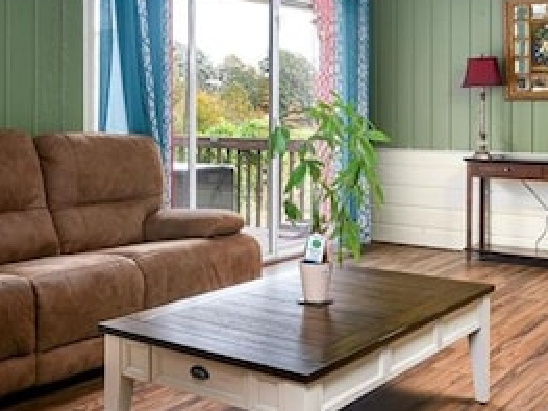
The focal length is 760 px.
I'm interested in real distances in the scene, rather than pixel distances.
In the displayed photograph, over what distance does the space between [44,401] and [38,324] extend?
315mm

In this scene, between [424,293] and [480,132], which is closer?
[424,293]

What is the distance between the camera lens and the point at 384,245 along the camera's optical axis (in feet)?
22.1

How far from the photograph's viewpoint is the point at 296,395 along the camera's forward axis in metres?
2.16

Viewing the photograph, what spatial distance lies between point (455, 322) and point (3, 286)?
1.75 m

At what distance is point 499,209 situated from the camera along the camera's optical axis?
6.22 m

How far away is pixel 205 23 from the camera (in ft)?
17.0

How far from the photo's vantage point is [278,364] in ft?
7.23

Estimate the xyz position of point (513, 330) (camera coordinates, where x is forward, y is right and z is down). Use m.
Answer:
(4.14, 1.27, 0.65)

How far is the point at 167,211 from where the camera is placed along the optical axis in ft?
13.8

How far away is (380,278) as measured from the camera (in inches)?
130

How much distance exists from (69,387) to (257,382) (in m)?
1.39

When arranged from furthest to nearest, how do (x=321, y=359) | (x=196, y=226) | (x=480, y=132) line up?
(x=480, y=132) > (x=196, y=226) > (x=321, y=359)

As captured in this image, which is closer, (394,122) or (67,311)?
(67,311)

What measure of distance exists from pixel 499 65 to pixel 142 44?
119 inches

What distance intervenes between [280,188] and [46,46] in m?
2.28

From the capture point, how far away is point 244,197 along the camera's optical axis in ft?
19.5

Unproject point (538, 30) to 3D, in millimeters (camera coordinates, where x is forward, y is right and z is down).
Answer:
(5862, 2081, -1376)

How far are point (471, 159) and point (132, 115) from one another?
2.81 m

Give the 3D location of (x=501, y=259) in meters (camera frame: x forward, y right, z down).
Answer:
(6.03, 1.77, 0.41)

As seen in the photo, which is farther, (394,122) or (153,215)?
(394,122)

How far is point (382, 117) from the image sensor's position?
6815 mm

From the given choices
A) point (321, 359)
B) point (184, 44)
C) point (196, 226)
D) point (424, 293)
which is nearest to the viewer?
point (321, 359)
